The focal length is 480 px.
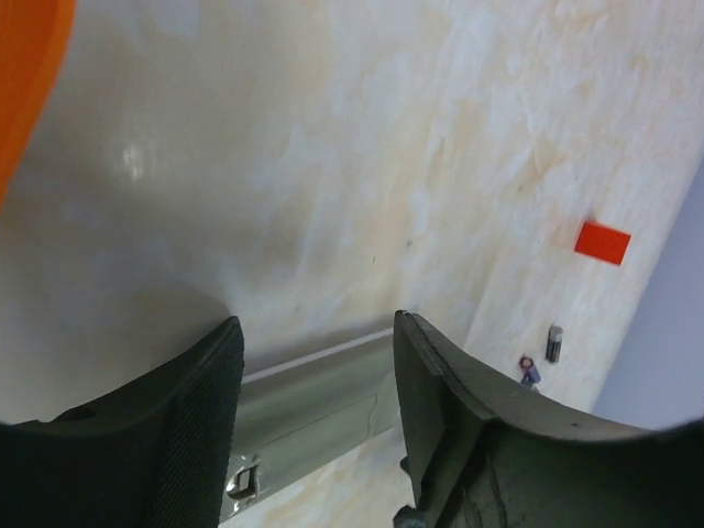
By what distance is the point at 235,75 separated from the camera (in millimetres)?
121

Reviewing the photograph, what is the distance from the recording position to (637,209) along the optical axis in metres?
0.50

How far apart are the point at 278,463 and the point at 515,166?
19.2 centimetres

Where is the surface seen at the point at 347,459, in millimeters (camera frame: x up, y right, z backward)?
(-97, -3, -236)

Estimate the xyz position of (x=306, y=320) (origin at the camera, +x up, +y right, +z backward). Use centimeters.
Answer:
(-2.1, -1.7, -17.5)

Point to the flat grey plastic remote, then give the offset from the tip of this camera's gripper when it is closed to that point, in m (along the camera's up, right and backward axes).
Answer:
(317, 413), offset (-0.033, -0.003, -0.017)

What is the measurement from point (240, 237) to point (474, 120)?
0.13m

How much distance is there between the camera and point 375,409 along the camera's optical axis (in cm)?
19.6

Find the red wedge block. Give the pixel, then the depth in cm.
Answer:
[603, 242], 37.6 cm

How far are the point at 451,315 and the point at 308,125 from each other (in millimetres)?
154

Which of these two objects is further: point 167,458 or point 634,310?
point 634,310

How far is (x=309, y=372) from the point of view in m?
0.17

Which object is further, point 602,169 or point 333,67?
point 602,169

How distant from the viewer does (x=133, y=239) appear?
0.378ft

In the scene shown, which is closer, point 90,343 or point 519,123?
point 90,343

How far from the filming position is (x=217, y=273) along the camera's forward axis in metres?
0.14

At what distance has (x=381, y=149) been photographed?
0.17 metres

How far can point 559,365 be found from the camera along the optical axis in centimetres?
48.9
